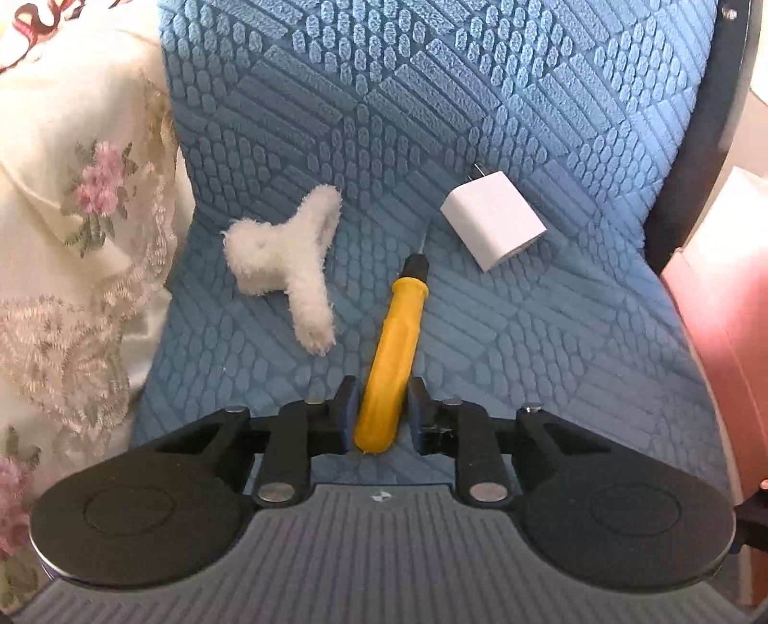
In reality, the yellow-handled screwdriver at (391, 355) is 2 centimetres wide.
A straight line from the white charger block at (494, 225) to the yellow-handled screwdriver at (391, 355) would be 11 centimetres long.
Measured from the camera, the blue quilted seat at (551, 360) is 19 centimetres away.
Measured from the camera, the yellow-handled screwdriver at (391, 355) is 17 centimetres away.
